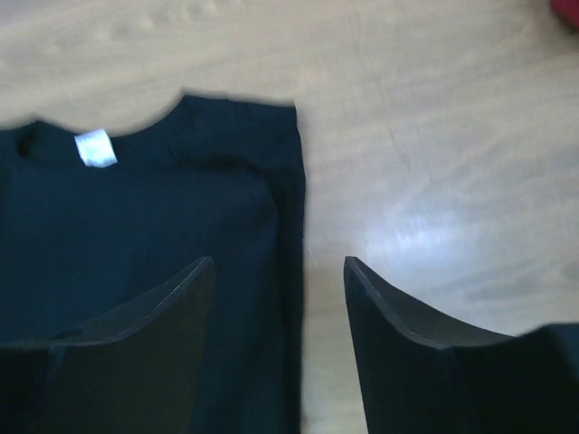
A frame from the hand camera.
Looking through the camera, the spot at pixel (81,281) is about 24.2 cm away.
The z-distance from the camera to the spot at pixel (354,337) is 12.5 cm.
Looking through the camera, the spot at pixel (75,153) is about 25.5 cm away.
